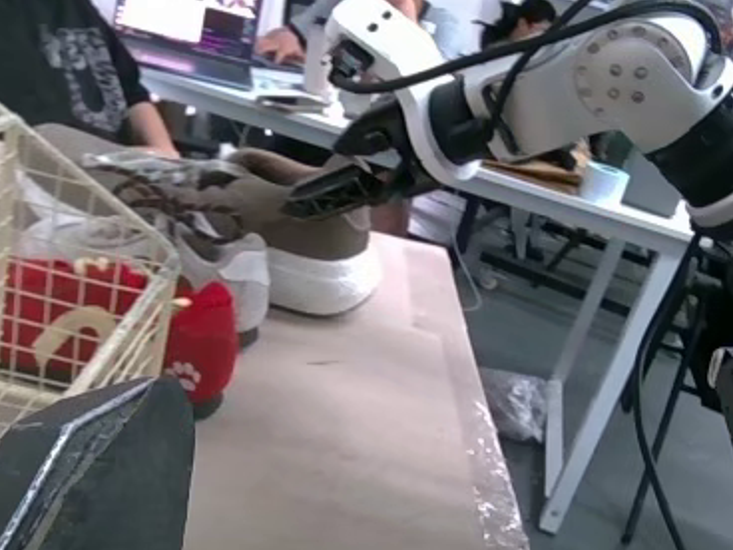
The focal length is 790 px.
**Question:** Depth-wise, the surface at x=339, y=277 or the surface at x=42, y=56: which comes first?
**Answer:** The surface at x=339, y=277

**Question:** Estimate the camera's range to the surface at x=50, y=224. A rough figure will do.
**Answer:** Around 46cm

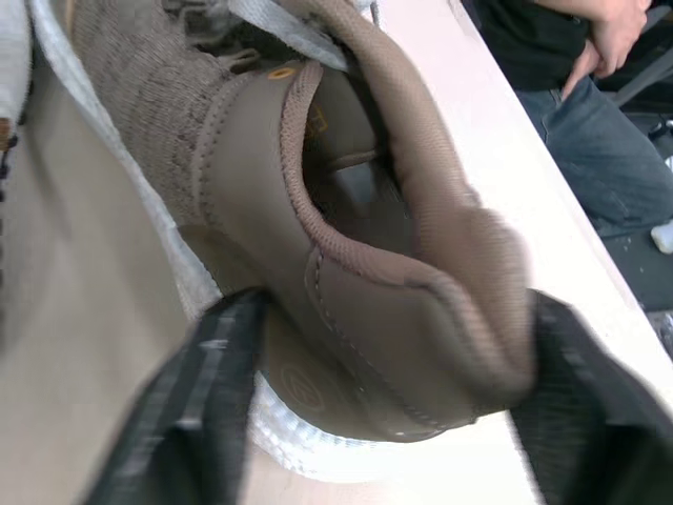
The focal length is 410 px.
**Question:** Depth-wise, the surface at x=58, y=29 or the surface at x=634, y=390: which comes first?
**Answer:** The surface at x=634, y=390

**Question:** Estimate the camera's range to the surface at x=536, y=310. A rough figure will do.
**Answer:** Around 7cm

